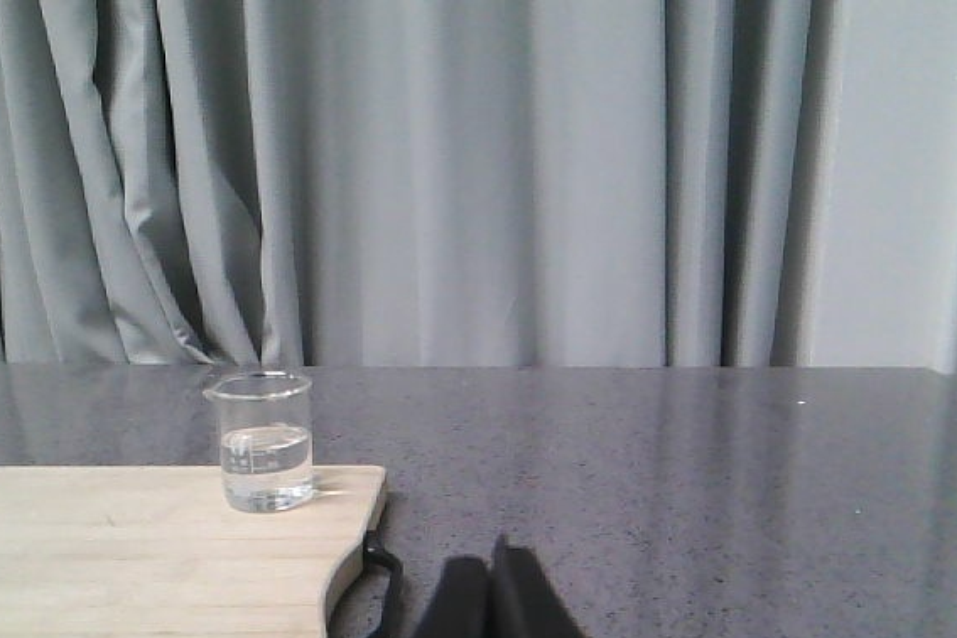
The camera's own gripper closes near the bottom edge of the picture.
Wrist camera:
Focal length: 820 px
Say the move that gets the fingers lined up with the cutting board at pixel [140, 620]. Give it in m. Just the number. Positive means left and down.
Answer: (0.131, 0.120)
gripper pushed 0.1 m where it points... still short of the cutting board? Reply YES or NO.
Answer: YES
